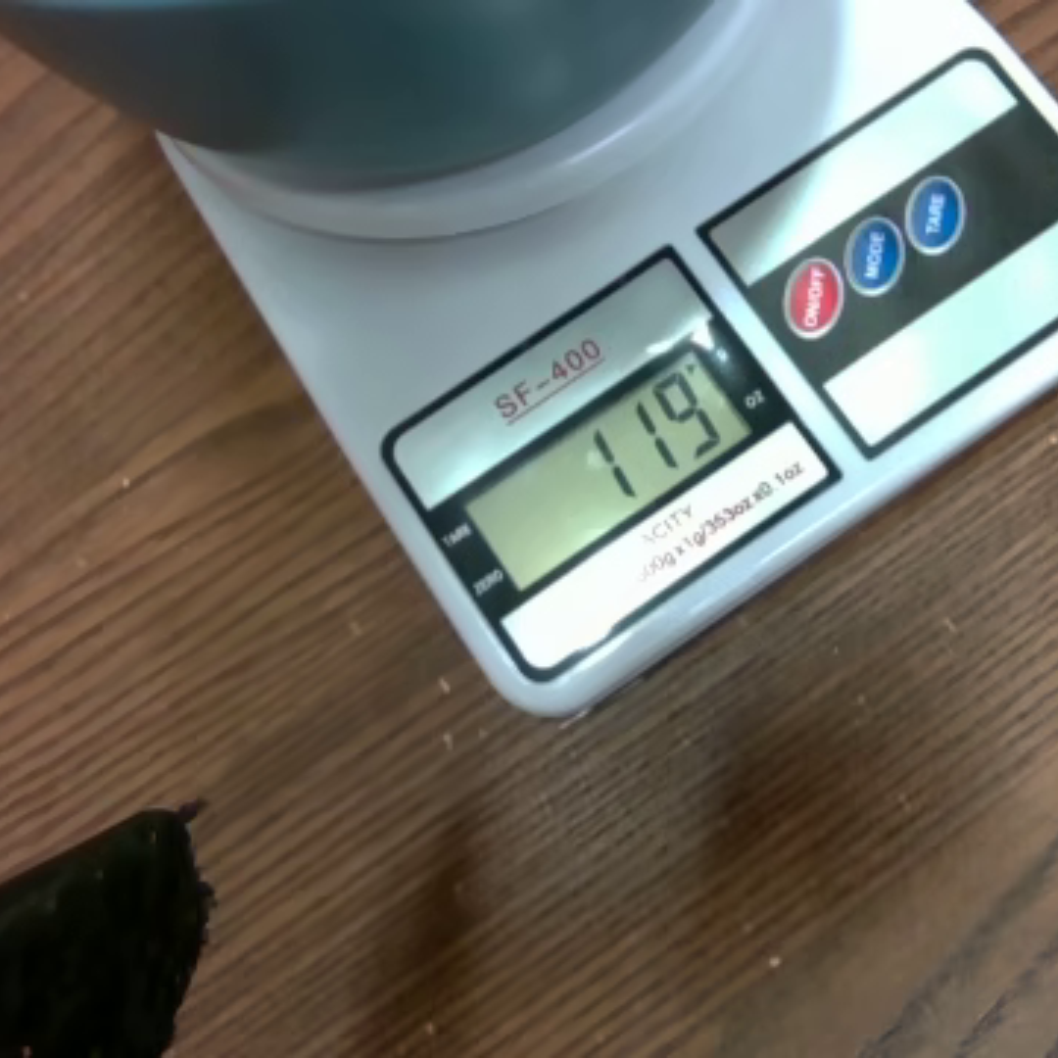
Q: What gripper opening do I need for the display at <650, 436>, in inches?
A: ~0.8 inches.
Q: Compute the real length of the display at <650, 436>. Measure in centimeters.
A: ~5.1 centimeters.
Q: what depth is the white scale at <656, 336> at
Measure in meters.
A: ~0.180 meters.
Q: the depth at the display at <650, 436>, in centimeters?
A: ~17.7 centimeters.
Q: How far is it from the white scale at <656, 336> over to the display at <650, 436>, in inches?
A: ~0.8 inches.
